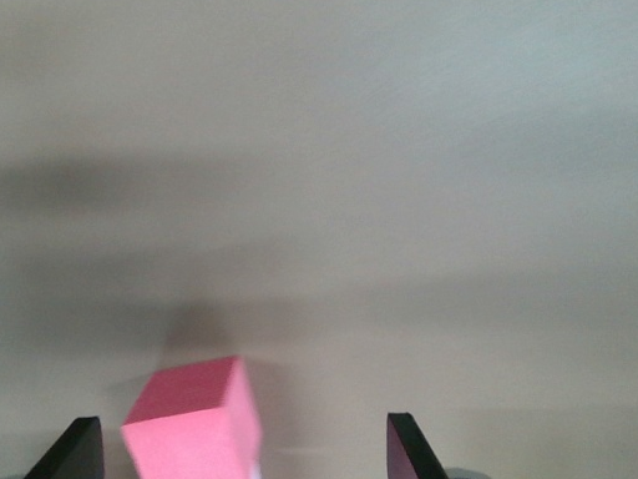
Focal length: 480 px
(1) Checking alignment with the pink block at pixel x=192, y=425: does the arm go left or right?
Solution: left
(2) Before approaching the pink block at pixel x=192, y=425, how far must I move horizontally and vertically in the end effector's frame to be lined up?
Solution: 33 millimetres to the left, then 45 millimetres down
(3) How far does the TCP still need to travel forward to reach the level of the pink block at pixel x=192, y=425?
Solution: 87 millimetres
